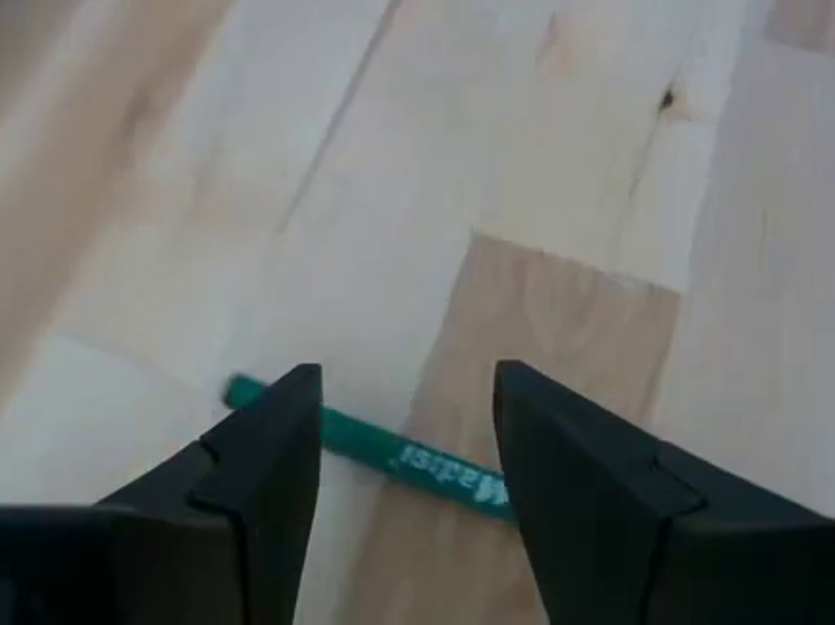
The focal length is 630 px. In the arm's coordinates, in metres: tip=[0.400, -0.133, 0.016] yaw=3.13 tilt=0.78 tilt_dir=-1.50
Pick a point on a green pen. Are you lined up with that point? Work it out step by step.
Green pen: pixel (370, 450)
Going straight down, the gripper lands at: (412, 423)
Gap right in the image ≈ -0.009 m
Gap up in the image ≈ -0.007 m
Image right, in the arm's axes = (cos(yaw), sin(yaw)) = (cos(3.13), sin(3.13)) = (-1.000, 0.012)
Image up, in the arm's axes = (-sin(yaw), cos(yaw)) = (-0.012, -1.000)
Move = gap right * image right + gap up * image up = -0.009 * (-1.000, 0.012) + (-0.007) * (-0.012, -1.000) = (0.009, 0.007) m
Target = tip + move = (0.400, -0.133) + (0.009, 0.007) = (0.409, -0.126) m
Distance to move = sqrt(0.009^2 + 0.007^2) = 0.011 m
Lined up (within 0.02 m)? 0.011 < 0.02, so yes
